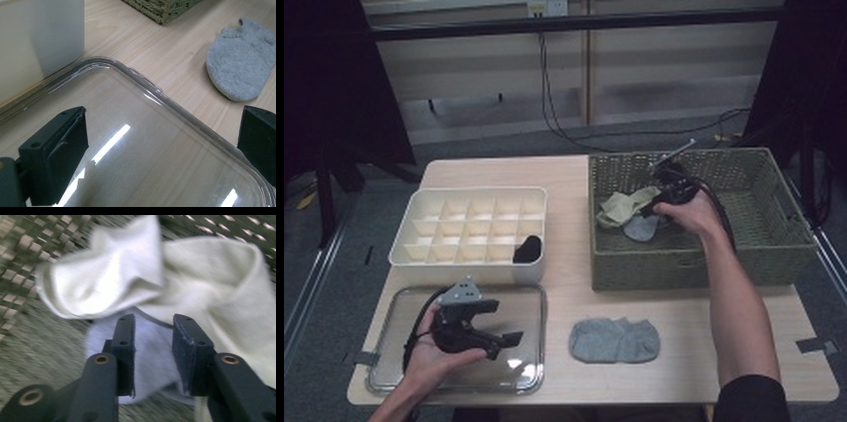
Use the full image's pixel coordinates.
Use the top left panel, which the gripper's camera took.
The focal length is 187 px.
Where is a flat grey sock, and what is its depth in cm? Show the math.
Location: (242, 60)
Opposite edges: (211, 43), (269, 74)
Apparent size = sqrt((269 - 211)^2 + (74 - 43)^2) = 66 px
Physical size ≈ 7.9 cm
Depth = focal length * physical size / apparent size = 187 * 7.9 / 66 = 22.4 cm
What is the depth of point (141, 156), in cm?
14.0
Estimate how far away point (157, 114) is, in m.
0.163
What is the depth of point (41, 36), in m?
0.126
